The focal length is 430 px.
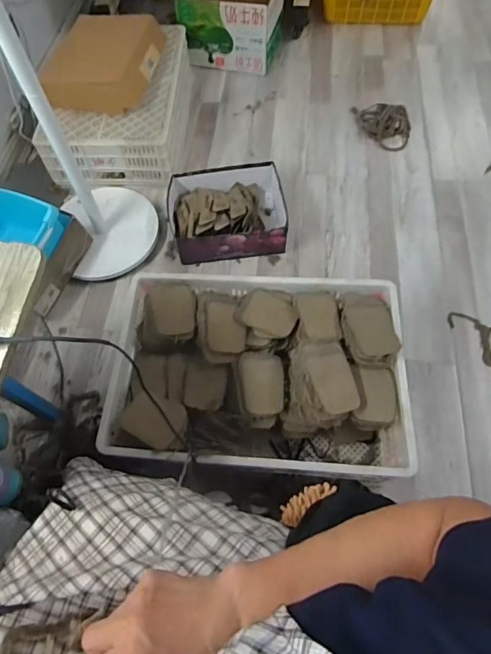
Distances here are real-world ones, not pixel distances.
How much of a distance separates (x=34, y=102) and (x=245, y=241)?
594mm

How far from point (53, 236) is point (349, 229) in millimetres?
854

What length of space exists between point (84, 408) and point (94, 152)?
78.1cm

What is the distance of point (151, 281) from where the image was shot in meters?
0.987

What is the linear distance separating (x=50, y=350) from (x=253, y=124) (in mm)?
1077

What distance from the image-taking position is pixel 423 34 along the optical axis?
1.806 metres

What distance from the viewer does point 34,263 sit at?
0.624 meters

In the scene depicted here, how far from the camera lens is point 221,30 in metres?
1.590

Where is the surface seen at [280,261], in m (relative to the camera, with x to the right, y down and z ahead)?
(0.100, -0.196, 1.259)

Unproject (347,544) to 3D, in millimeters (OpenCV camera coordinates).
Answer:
(83, 179, 367)

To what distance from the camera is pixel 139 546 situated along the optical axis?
1.664 ft

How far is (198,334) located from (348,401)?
1.162 feet

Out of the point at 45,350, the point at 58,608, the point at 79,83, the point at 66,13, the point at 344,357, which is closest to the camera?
the point at 58,608

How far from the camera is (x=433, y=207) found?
1336 millimetres

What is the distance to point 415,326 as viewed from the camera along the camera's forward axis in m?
1.142

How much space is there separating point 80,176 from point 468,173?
120.5cm

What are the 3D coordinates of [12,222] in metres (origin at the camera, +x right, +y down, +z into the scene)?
(-0.718, -0.323, 1.267)

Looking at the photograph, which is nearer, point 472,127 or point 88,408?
point 88,408

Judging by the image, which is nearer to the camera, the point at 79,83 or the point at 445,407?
the point at 445,407

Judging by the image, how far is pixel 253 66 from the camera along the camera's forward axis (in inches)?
65.65

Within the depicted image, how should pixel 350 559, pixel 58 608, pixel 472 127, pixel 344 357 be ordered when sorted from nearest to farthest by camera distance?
1. pixel 350 559
2. pixel 58 608
3. pixel 344 357
4. pixel 472 127

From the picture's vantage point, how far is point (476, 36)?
1799mm
